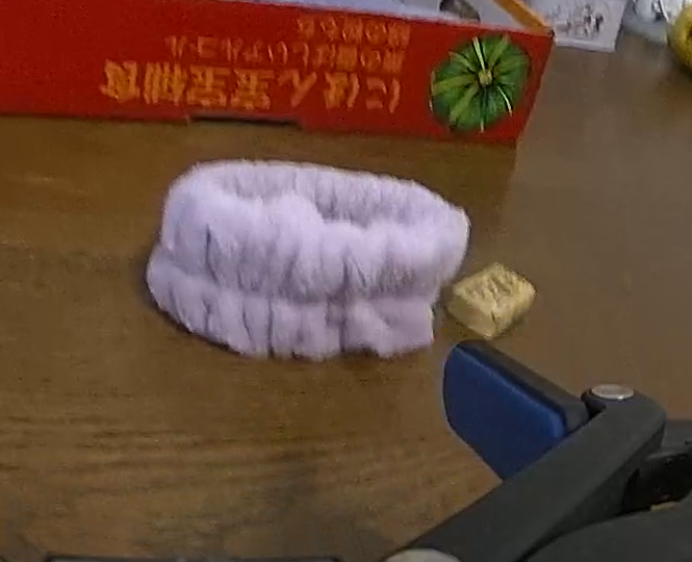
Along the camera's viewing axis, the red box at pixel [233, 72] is 0.367 m out.
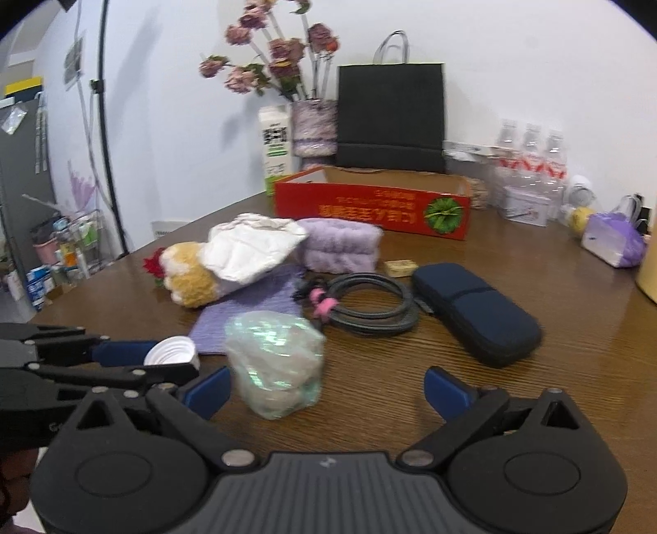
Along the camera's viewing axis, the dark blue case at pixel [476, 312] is 0.227 m out.
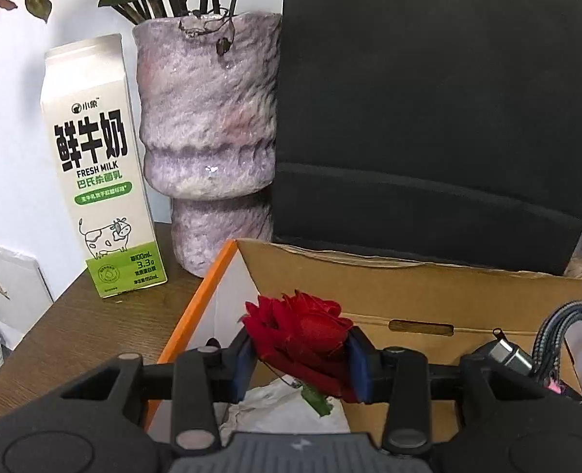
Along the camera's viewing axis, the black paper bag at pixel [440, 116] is 0.220 m out.
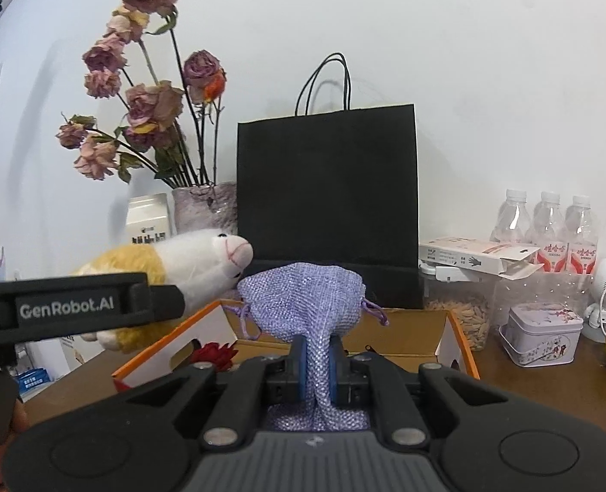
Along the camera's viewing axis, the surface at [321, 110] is 0.491 m out.
